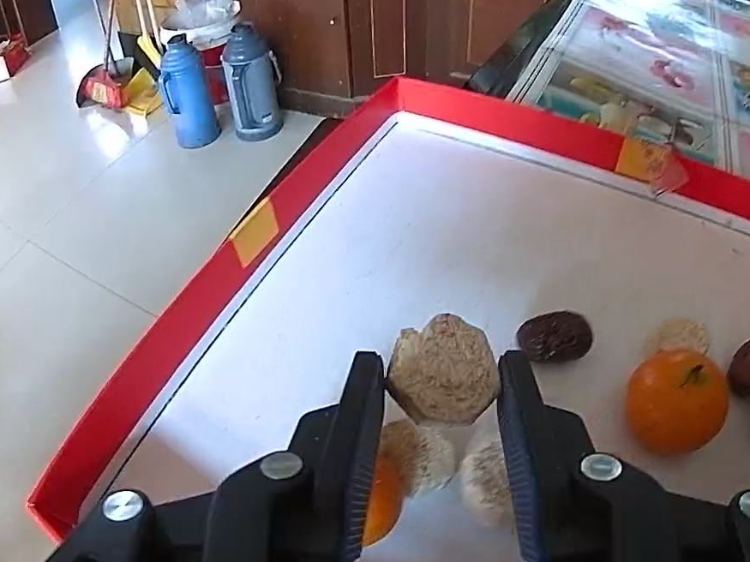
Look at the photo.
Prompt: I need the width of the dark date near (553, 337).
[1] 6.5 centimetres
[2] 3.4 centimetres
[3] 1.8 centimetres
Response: 3

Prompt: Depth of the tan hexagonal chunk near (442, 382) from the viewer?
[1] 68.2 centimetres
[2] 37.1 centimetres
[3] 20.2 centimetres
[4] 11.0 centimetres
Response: 4

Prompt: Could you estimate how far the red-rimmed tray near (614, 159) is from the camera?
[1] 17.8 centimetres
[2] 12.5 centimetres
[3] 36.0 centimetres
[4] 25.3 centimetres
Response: 4

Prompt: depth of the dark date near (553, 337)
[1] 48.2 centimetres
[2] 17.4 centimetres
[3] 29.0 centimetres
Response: 2

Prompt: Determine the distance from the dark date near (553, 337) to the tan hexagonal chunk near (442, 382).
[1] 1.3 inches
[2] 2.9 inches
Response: 2

